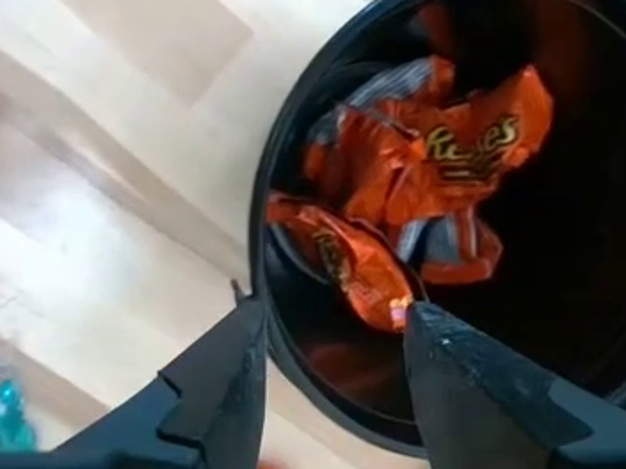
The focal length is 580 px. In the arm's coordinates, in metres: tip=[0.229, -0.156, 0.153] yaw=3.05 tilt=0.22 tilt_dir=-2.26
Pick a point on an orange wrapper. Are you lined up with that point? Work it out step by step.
Orange wrapper: at (340, 246)
Going straight down, the gripper lands at: (281, 226)
Error right in the image ≈ 0.024 m
Error up in the image ≈ -0.007 m
Image right, in the arm's axes = (cos(yaw), sin(yaw)) = (cos(3.05), sin(3.05)) = (-0.996, 0.091)
Image up, in the arm's axes = (-sin(yaw), cos(yaw)) = (-0.091, -0.996)
Move = error right × image right + error up × image up = 0.024 × (-0.996, 0.091) + (-0.007) × (-0.091, -0.996) = (-0.023, 0.009) m
Goal = tip + move = (0.229, -0.156) + (-0.023, 0.009) = (0.206, -0.147) m
Distance to move = √((-0.023)² + 0.009²) = 0.025 m
Lined up (within 0.02 m)? 0.025 ≥ 0.02, so no
